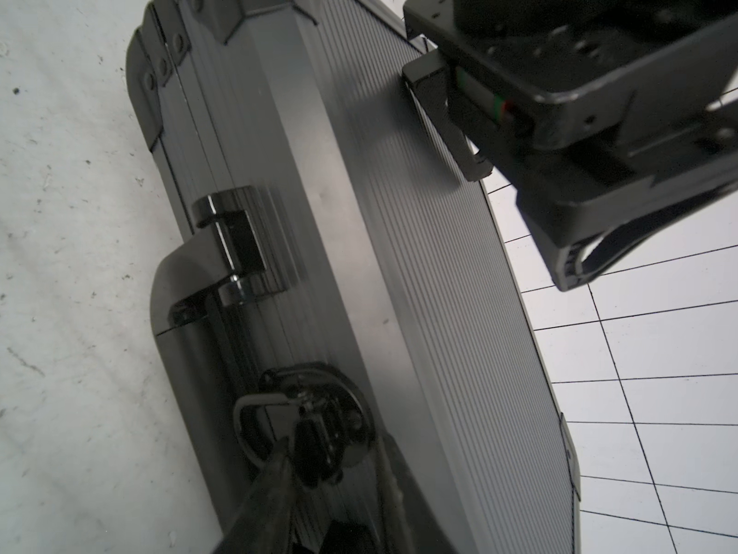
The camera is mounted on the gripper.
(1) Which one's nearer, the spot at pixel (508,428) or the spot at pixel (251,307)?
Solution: The spot at pixel (251,307)
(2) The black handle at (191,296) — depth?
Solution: 98 millimeters
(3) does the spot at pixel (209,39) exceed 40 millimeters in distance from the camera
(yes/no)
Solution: Yes
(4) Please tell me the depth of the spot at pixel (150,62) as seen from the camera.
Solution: 111 millimeters
